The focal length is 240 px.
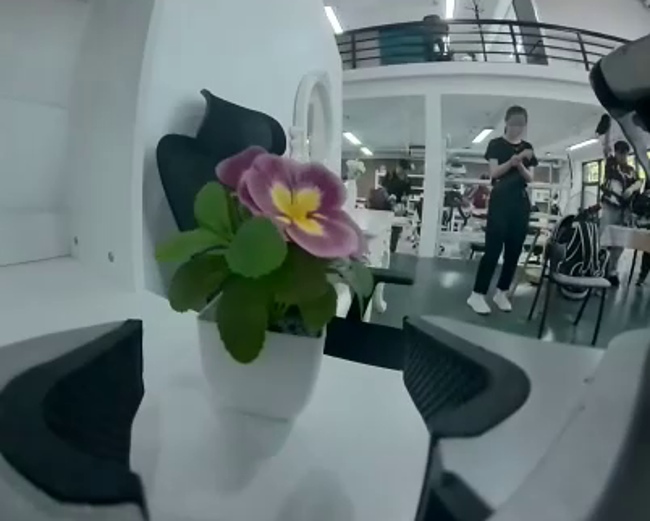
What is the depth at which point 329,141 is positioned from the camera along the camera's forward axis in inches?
57.62

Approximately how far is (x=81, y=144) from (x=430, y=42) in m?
4.466

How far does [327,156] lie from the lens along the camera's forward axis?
4.829 ft

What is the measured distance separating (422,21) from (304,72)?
11.438 ft

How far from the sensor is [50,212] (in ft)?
0.798

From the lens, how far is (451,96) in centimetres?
288.5

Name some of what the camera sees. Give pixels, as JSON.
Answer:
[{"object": "smooth white pot", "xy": [261, 369]}]

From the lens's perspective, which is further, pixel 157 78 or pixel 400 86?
pixel 400 86

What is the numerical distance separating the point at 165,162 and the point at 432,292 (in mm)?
2658

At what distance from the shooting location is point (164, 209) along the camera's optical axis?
470mm

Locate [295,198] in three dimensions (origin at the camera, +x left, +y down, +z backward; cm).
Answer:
(1.4, -3.1, -11.8)

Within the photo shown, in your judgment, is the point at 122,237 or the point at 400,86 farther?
the point at 400,86

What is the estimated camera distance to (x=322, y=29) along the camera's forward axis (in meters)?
1.186

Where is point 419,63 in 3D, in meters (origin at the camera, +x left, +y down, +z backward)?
(-1.497, -2.681, -2.748)

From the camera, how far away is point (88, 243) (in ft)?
0.853

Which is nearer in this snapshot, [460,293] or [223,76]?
[223,76]

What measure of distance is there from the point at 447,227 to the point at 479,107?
1.941 m

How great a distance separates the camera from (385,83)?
9.902 feet
